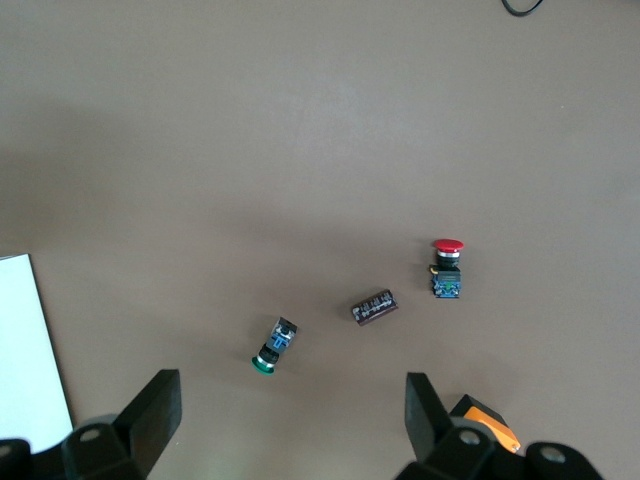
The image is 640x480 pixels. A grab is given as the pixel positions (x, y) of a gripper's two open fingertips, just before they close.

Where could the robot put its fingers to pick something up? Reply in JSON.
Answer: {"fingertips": [[261, 334], [289, 350]]}

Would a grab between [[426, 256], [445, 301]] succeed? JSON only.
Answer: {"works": true}

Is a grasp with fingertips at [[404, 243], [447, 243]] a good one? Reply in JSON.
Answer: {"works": false, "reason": "finger_hits_object"}

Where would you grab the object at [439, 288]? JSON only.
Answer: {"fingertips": [[422, 266], [464, 268]]}

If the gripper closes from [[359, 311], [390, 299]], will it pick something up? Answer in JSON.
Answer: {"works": false, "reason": "too_narrow"}

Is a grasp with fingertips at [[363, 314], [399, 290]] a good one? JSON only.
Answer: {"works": false, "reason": "finger_hits_object"}

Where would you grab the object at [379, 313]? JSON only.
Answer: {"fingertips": [[367, 291], [382, 319]]}

